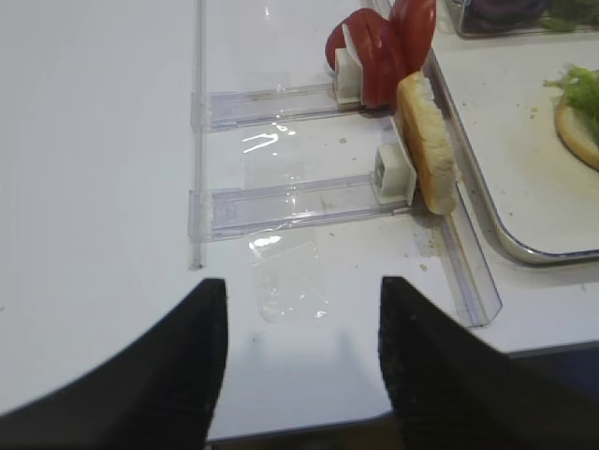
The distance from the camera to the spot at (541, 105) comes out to 16.3 inches.
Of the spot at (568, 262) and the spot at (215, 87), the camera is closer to the spot at (568, 262).
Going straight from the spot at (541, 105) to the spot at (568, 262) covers 6.2 inches.
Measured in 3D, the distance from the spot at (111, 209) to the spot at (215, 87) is 6.4 inches.
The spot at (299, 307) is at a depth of 13.0 inches.
